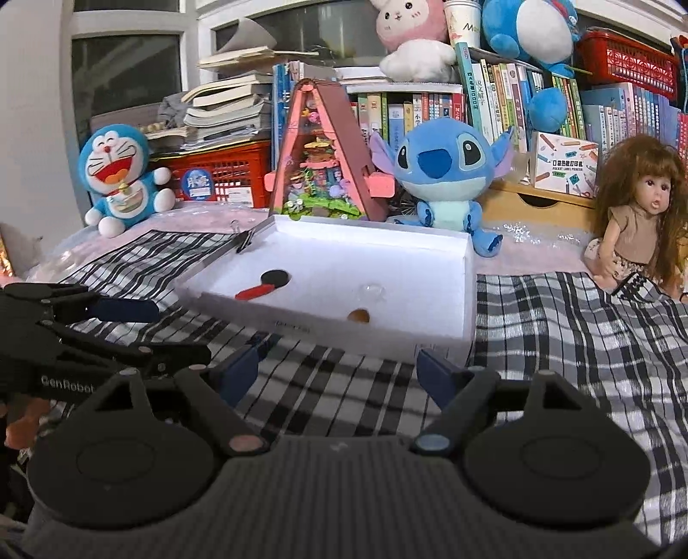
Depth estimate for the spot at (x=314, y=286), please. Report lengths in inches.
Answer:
I'd say 14.2 inches.
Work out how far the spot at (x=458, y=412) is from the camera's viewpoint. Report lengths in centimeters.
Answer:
Approximately 6.6 centimeters.
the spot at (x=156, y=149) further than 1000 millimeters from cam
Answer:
No
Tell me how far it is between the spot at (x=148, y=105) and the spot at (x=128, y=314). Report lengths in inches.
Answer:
approx 29.8 inches
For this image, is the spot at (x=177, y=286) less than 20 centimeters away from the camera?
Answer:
No
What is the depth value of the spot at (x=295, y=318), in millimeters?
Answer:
270 millimeters.
